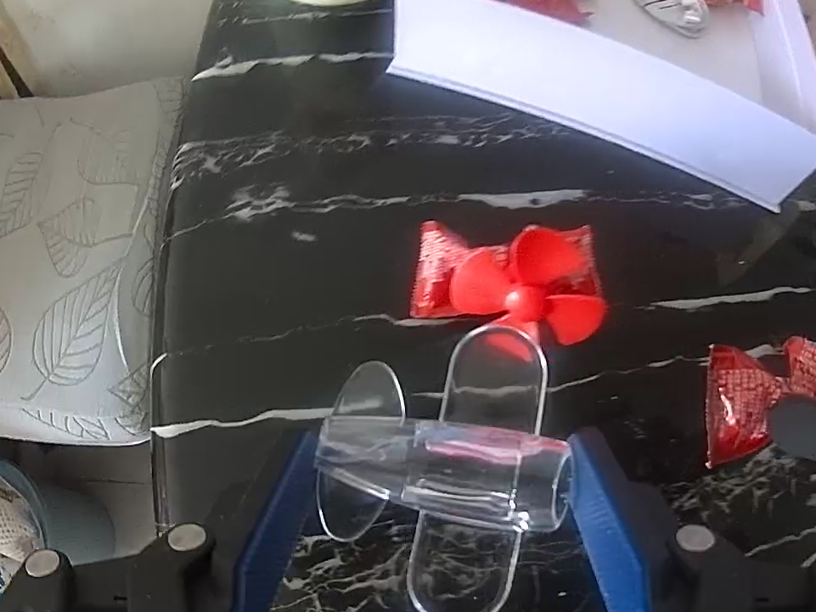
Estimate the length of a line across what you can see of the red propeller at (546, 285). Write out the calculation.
True size ~ 5.2 cm
Opposite edges: (467, 256), (606, 307)
Size in the image = sqrt((606 - 467)**2 + (307 - 256)**2) = 148 px
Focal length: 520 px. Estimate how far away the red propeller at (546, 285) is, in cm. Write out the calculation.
Distance from the camera = focal length * true size / size in the image = 520 * 5.2 / 148 = 18.3 cm
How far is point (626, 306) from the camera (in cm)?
20.8
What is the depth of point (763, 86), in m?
0.269
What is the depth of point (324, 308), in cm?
19.8
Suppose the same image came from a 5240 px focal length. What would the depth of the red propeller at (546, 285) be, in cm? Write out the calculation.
Distance from the camera = focal length * true size / size in the image = 5240 * 5.2 / 148 = 184.1 cm
